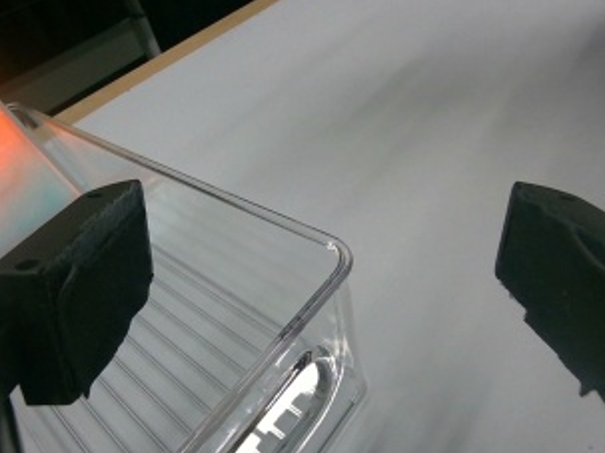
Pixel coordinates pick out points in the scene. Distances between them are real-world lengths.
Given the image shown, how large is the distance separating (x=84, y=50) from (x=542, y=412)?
6.046 ft

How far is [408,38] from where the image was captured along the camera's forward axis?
15.70 inches

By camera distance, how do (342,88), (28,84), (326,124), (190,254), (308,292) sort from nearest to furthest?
1. (308,292)
2. (190,254)
3. (326,124)
4. (342,88)
5. (28,84)

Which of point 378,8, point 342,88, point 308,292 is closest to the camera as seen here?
point 308,292

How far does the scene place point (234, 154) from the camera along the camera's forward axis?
1.013 feet

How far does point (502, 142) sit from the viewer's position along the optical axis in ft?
0.857

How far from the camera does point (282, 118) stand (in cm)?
33.2

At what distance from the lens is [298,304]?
0.203 m

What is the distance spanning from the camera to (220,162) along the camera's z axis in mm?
303

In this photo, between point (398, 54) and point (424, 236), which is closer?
point (424, 236)

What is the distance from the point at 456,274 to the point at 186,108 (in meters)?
0.278

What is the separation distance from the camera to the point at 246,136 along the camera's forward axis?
0.324 m

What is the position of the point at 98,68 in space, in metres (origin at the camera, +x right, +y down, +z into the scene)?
(-0.783, -0.607, 1.639)

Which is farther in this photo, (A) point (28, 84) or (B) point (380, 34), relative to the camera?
(A) point (28, 84)

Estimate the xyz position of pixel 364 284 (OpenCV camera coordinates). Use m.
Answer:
(0.029, 0.027, 0.204)

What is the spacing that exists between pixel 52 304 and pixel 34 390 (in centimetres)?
1.6

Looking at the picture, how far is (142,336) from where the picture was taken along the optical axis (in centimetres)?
20.5

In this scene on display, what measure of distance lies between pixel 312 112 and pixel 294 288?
16.8 centimetres

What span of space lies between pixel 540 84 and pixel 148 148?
291mm

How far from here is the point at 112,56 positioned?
5.461 feet

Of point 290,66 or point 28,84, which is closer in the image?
point 290,66

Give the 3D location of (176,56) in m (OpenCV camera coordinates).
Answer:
(-0.155, -0.209, 0.527)

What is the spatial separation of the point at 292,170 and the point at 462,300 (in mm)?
137
